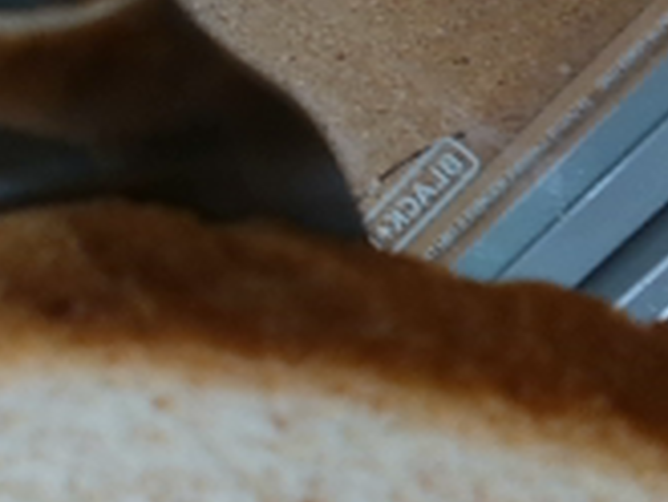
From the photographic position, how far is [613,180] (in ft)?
0.890

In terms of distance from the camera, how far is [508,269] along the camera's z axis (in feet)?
0.937

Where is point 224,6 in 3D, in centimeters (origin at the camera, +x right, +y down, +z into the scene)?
(-2.9, -6.4, 32.1)

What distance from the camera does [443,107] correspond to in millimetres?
336

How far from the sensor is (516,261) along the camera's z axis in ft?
0.933

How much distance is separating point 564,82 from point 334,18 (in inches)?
2.54

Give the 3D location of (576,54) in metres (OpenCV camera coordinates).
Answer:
(0.064, -0.052, 0.329)

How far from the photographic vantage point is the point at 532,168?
0.911 feet

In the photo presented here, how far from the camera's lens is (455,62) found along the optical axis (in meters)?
0.330

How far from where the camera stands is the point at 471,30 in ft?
1.067

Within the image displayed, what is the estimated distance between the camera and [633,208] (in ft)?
0.887

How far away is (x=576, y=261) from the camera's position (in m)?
0.278

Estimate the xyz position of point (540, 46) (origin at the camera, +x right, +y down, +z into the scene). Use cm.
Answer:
(5.4, -5.4, 32.8)
